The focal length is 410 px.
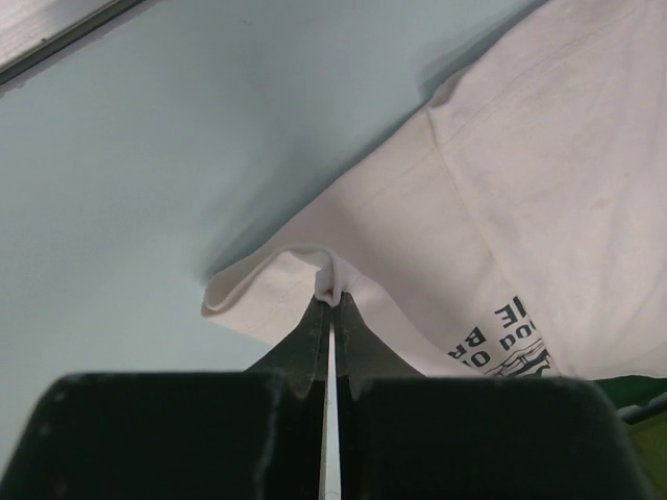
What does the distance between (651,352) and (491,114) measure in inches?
17.18

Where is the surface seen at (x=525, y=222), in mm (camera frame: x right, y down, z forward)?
(110, -15, 230)

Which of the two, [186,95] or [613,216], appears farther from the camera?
[613,216]

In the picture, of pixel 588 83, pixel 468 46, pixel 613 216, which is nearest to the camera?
pixel 468 46

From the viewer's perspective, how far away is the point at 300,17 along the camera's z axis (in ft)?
0.437

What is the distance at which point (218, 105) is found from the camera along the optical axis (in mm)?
142

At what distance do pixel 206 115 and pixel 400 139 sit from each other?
0.079 meters

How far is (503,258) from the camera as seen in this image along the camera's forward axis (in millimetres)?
244

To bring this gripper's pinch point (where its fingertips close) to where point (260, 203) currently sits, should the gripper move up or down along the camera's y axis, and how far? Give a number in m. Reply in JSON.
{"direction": "up", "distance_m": 0.037}

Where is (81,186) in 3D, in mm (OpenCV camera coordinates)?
(-89, -22, 144)

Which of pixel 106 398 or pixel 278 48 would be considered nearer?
pixel 106 398

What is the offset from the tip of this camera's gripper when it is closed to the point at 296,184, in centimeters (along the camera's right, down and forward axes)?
(-1.4, -4.5, 2.3)

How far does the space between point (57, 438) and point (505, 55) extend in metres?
0.186

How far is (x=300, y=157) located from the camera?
166 mm

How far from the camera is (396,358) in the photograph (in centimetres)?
8.7

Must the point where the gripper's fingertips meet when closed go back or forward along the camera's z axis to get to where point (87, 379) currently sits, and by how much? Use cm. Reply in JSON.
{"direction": "back", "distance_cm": 11.4}

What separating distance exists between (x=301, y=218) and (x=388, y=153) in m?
0.047

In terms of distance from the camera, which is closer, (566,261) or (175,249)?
(175,249)

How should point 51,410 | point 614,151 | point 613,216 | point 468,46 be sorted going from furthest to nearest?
1. point 613,216
2. point 614,151
3. point 468,46
4. point 51,410

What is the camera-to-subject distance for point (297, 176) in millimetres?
171

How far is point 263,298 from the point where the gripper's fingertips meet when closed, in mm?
55

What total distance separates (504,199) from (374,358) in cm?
15.9

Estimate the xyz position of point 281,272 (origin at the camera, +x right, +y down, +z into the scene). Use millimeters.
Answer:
(-23, 10, 181)

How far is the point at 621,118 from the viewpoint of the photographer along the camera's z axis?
20.4 cm

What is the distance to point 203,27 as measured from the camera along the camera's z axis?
126 millimetres

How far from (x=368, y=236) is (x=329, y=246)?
2.0 centimetres

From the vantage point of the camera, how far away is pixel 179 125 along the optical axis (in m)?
0.142
